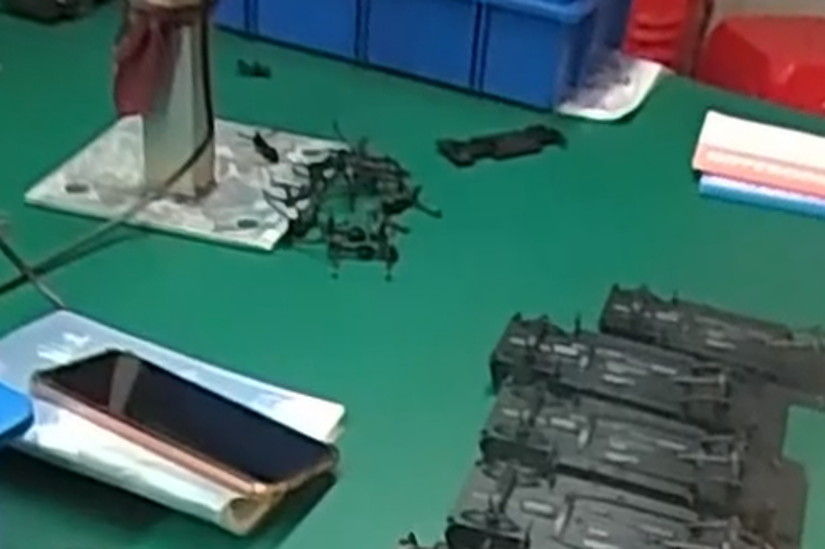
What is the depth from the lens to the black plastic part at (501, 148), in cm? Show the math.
Opposite edges: (440, 154), (563, 135)
Real span across the line of sight ≈ 11.7 cm
Span in pixels = sqrt((563 - 440)^2 + (154 - 135)^2) = 124 px
Focal length ≈ 1210 px
Depth = focal length * real span / span in pixels = 1210 * 11.7 / 124 = 114.2 cm
